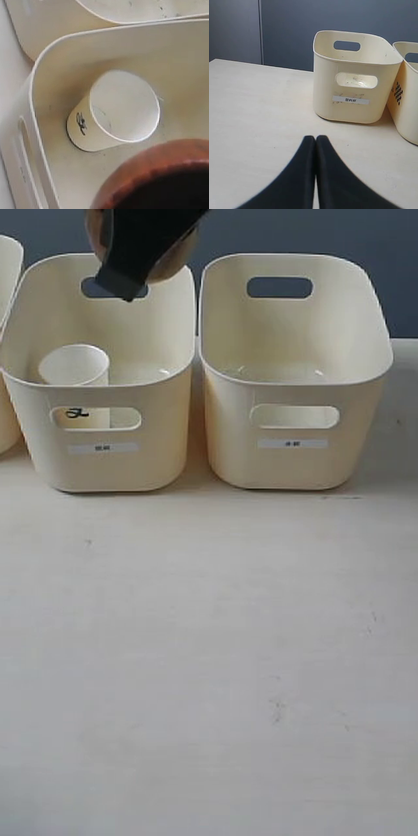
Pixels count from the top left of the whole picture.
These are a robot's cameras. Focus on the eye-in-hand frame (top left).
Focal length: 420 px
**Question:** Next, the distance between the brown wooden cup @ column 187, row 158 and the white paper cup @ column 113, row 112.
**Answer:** I get 35.4 cm.

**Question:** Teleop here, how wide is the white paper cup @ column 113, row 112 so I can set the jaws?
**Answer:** Close to 6.8 cm.

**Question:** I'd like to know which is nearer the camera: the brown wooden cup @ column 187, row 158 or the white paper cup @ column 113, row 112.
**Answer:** Closer: the brown wooden cup

